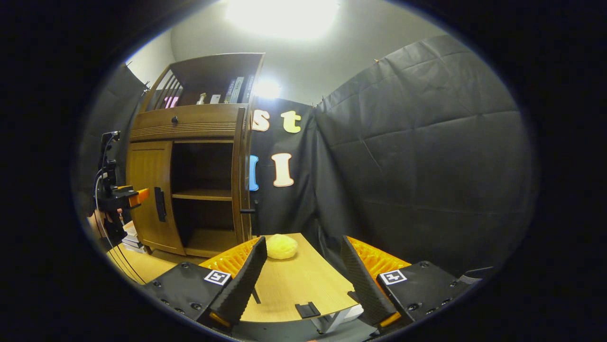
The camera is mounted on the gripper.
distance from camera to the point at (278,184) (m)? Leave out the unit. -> 1.301
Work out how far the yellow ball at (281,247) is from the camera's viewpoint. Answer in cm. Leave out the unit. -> 64.0
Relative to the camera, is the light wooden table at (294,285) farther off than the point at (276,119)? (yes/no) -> No.
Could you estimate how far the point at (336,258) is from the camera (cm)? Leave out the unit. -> 95.4
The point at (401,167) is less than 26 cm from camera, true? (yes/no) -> No.
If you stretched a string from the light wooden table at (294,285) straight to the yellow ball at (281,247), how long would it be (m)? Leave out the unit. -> 0.240
